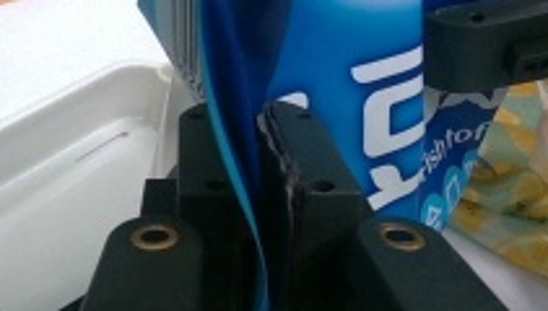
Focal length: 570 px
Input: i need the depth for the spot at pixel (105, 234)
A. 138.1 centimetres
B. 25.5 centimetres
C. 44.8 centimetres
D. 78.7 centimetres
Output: B
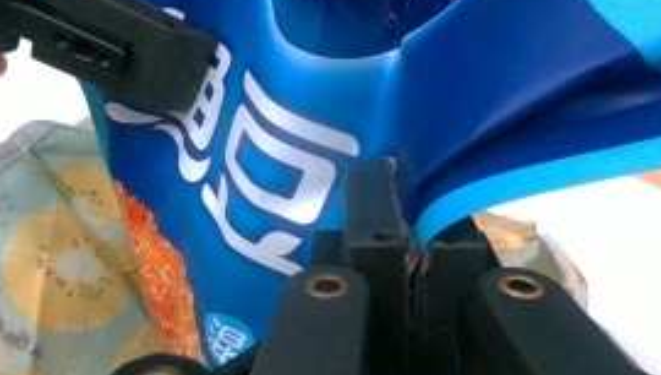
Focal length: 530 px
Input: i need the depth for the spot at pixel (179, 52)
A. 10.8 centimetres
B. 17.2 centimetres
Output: A
